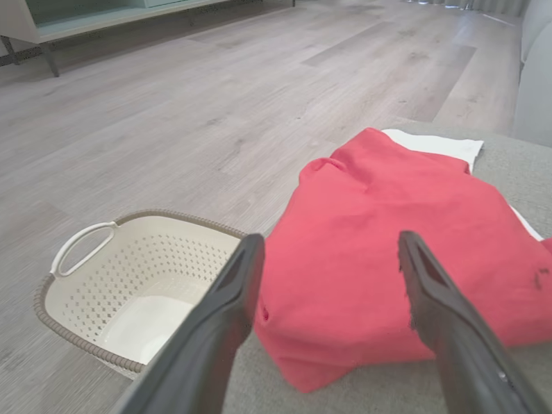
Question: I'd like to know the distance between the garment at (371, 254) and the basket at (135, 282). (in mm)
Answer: 580 mm

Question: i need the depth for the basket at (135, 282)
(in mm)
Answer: 652 mm

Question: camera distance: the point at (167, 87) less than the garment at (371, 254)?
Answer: No

